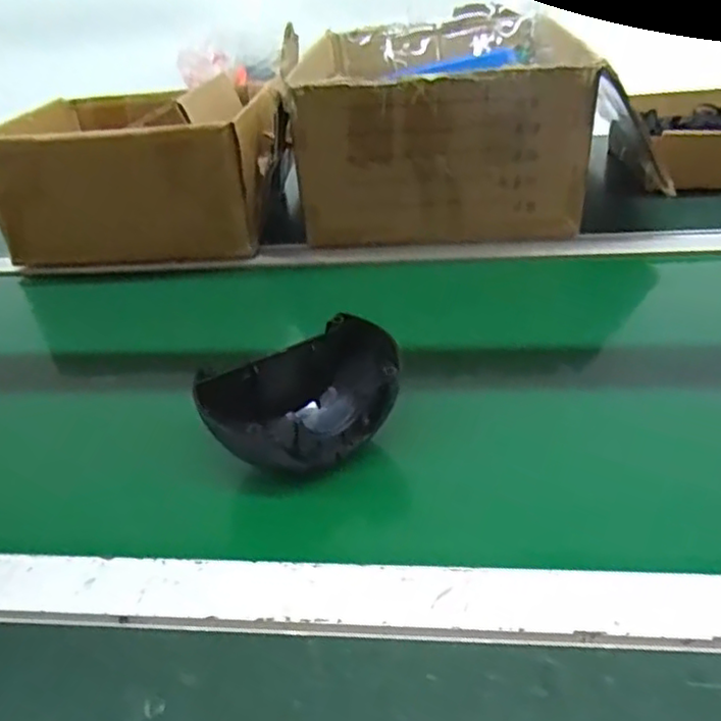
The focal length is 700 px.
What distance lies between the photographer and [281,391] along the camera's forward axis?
491mm

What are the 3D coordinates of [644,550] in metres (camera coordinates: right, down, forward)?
(0.226, 0.151, 0.560)

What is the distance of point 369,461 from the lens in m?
0.509

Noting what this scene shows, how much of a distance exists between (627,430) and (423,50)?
0.709 meters

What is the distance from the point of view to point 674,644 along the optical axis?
34.2 cm

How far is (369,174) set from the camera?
0.726m

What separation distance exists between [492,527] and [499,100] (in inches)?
15.72

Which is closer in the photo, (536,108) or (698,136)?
(536,108)

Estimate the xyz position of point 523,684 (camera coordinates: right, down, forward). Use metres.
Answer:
(0.076, 0.152, 0.330)

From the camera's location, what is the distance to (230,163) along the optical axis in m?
0.714

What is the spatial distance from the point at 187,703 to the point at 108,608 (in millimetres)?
80

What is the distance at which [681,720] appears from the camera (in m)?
0.310

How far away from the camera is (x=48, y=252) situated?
31.64 inches

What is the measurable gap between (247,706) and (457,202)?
1.765 ft

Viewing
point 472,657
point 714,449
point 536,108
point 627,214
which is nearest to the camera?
point 472,657

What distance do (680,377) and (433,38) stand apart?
698 mm

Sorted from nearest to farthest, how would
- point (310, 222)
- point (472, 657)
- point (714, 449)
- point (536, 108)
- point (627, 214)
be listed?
point (472, 657)
point (714, 449)
point (536, 108)
point (310, 222)
point (627, 214)

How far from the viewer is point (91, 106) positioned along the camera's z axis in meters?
0.918

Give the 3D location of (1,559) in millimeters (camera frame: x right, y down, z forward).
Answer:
(-217, 120, 426)

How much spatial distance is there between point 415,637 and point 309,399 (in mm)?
203

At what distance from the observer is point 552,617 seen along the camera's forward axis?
0.357m

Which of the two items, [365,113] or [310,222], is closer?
[365,113]

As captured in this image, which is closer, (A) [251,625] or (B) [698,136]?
(A) [251,625]
